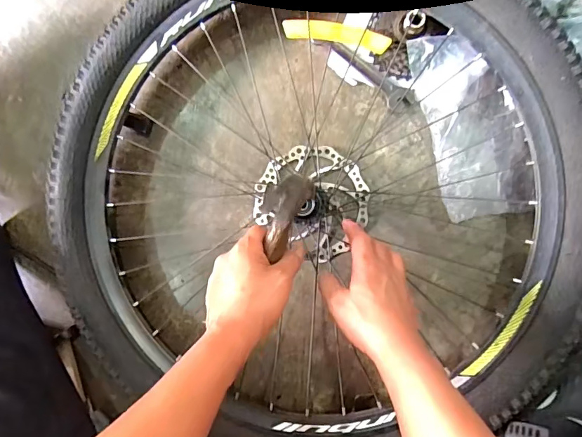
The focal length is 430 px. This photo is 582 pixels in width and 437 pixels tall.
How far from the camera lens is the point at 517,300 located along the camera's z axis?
1.611 ft

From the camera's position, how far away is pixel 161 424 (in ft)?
0.967

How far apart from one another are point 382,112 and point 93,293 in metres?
0.436

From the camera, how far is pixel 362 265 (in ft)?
1.421

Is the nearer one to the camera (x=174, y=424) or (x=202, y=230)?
(x=174, y=424)

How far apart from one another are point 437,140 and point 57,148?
47.6 cm

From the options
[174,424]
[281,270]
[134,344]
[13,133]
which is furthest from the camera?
[13,133]

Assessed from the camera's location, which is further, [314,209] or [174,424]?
[314,209]

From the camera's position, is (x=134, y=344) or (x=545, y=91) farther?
(x=134, y=344)

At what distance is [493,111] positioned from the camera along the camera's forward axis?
549 millimetres

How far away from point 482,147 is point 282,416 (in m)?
0.413

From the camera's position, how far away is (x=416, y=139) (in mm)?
567

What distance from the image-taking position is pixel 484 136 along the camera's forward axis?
0.540 m

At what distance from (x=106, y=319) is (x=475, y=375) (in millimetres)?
449

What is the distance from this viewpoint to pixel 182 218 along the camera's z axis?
60.8cm

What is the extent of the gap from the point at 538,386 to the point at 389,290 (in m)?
0.218

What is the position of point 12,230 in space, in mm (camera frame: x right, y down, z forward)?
(-415, 18, 649)

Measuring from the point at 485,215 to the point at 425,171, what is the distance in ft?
0.303

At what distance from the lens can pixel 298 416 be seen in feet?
1.761

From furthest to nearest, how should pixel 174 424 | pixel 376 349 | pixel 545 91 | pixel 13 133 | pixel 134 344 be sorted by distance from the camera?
pixel 13 133 → pixel 134 344 → pixel 545 91 → pixel 376 349 → pixel 174 424

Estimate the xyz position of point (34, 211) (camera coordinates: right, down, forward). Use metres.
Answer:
(-0.379, -0.010, 0.644)

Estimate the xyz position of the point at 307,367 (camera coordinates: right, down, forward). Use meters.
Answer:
(0.022, 0.200, 0.583)

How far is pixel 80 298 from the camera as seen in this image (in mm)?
547
